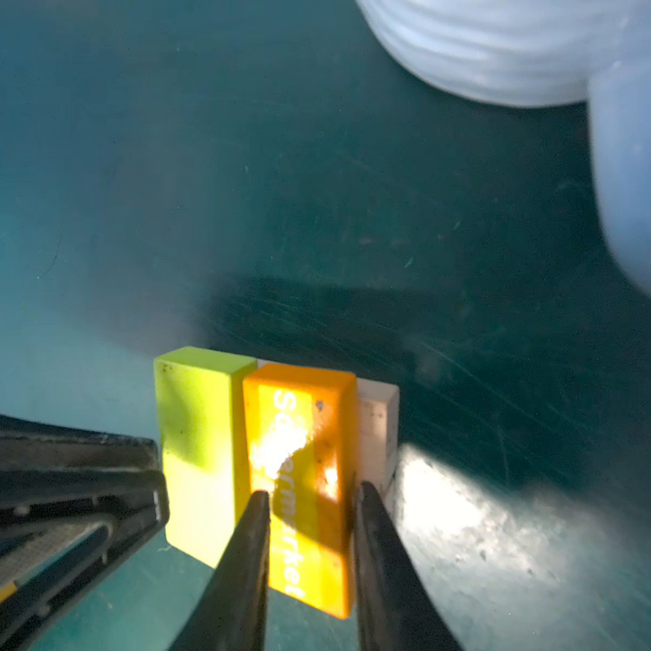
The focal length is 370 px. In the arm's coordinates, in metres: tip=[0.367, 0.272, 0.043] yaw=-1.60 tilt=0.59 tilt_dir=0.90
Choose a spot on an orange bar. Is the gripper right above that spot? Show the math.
Orange bar: at (301, 429)
Going straight down, the gripper lands at: (297, 507)
Offset right in the image ≈ 0.002 m
Offset up in the image ≈ 0.020 m
Image right, in the arm's axes = (cos(yaw), sin(yaw)) = (cos(-1.60), sin(-1.60)) = (-0.029, -1.000)
Image up, in the arm's axes = (-sin(yaw), cos(yaw)) = (1.000, -0.029)
Move = offset right × image right + offset up × image up = 0.002 × (-0.029, -1.000) + 0.020 × (1.000, -0.029) = (0.020, -0.003) m
Target = tip + move = (0.367, 0.272) + (0.020, -0.003) = (0.387, 0.269) m
Length of the move = √(0.020² + (-0.003)²) = 0.02022 m
Lined up (within 0.02 m)? 0.02022 ≥ 0.02, so no
